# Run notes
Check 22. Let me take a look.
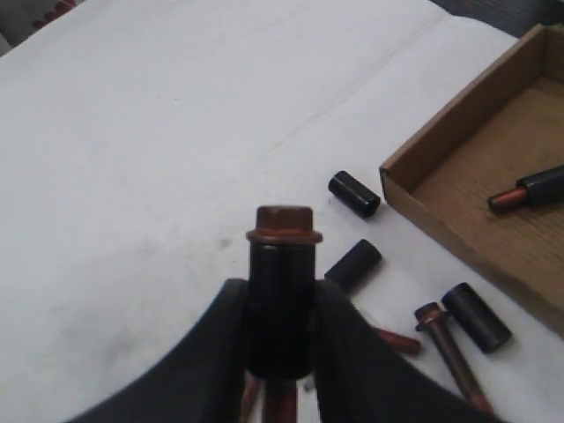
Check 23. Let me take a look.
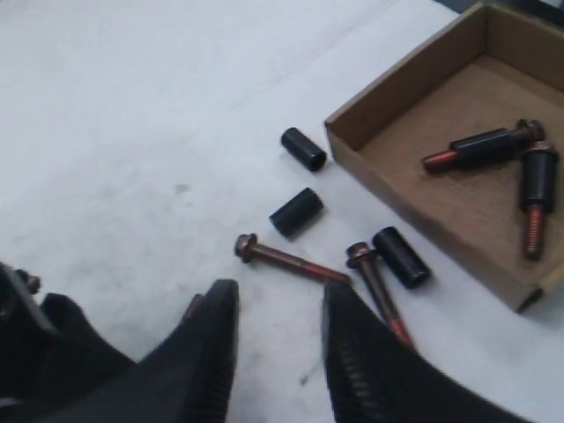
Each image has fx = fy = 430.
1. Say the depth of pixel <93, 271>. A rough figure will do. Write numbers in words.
thirty-one centimetres
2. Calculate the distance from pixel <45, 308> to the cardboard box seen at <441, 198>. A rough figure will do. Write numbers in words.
twenty-two centimetres
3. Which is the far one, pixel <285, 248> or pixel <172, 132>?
pixel <172, 132>
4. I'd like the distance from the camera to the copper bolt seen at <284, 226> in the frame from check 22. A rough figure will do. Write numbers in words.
eleven centimetres
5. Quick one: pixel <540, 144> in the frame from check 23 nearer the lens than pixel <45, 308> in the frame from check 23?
no
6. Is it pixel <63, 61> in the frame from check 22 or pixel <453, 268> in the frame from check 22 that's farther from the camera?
pixel <63, 61> in the frame from check 22
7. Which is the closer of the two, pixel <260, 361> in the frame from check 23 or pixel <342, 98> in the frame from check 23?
pixel <260, 361> in the frame from check 23
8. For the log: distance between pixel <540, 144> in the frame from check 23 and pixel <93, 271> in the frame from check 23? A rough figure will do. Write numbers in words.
thirty centimetres
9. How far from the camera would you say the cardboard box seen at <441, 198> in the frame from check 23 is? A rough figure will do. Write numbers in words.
twenty-seven centimetres
